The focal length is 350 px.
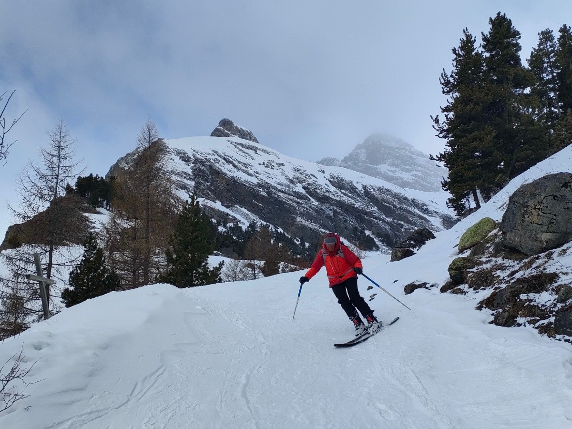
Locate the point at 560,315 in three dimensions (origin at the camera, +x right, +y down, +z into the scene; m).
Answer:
(3.38, 1.25, 4.52)

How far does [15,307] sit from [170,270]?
7193 mm

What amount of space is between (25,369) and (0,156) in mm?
2250

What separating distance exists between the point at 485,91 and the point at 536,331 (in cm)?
1892

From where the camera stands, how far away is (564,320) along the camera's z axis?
441 centimetres

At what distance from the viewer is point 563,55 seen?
29211 millimetres

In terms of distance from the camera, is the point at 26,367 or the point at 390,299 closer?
the point at 26,367

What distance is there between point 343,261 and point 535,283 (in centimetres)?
303

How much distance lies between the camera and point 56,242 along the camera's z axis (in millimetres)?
14852

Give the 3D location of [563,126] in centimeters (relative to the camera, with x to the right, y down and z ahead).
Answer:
(1802, -574, 2388)

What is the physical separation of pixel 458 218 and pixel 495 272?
20.5m

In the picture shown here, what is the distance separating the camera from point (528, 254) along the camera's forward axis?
6.77 metres

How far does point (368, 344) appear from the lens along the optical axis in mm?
5885

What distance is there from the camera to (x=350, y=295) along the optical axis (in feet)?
22.8

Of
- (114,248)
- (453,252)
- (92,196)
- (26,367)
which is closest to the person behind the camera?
(26,367)

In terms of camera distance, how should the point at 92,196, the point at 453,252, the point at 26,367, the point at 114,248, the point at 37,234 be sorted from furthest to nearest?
the point at 92,196
the point at 114,248
the point at 37,234
the point at 453,252
the point at 26,367

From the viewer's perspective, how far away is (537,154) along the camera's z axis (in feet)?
64.1

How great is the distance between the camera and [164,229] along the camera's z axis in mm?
18806

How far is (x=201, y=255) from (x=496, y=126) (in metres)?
17.8

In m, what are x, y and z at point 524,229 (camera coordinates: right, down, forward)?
(4.53, 0.28, 6.96)

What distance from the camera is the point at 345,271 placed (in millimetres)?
6990

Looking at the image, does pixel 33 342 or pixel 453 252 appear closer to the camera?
pixel 33 342

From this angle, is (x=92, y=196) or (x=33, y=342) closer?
(x=33, y=342)
